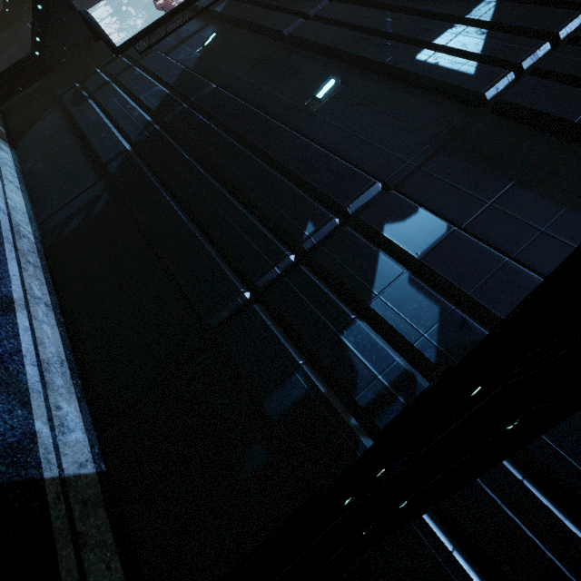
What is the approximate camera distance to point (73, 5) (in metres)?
11.1

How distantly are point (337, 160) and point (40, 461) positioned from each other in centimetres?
603

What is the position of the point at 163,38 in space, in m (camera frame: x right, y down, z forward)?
(-4.41, -8.77, 10.11)

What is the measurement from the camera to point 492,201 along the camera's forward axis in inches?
169

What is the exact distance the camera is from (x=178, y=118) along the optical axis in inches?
293

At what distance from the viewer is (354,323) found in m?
3.81

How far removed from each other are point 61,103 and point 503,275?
1474 cm

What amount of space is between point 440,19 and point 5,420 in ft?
34.4

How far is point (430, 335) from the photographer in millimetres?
3490

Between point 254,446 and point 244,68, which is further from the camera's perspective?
point 244,68

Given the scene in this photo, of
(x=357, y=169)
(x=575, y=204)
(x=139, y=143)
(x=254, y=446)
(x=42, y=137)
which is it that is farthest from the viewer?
(x=42, y=137)

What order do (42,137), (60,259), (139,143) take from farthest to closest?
(42,137), (139,143), (60,259)

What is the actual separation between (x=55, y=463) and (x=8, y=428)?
0.68 metres

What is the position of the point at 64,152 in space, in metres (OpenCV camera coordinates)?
(-6.81, -4.15, 8.77)

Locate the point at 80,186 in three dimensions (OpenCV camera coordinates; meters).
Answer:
(-5.54, -2.74, 7.66)

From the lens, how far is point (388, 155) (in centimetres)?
523

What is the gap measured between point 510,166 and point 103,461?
744 centimetres

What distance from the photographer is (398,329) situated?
3.62m

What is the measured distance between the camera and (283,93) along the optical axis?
7.04m

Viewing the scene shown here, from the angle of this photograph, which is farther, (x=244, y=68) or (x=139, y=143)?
(x=244, y=68)

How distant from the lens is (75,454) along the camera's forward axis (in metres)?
3.84

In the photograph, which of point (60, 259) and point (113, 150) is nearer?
point (60, 259)

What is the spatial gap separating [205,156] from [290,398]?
5427 mm
